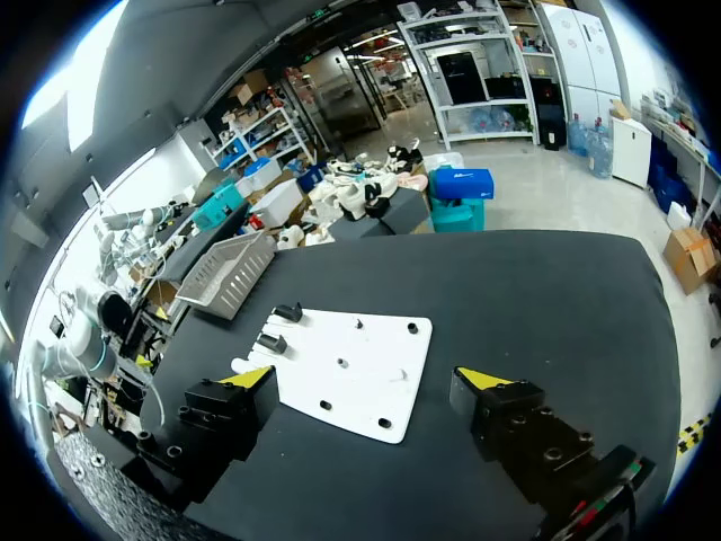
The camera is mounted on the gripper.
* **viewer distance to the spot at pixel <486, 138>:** 236.7 cm
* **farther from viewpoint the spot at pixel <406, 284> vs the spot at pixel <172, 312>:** The spot at pixel <172, 312>
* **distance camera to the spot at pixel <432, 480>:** 16.9 cm
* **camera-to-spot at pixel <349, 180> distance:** 112.8 cm
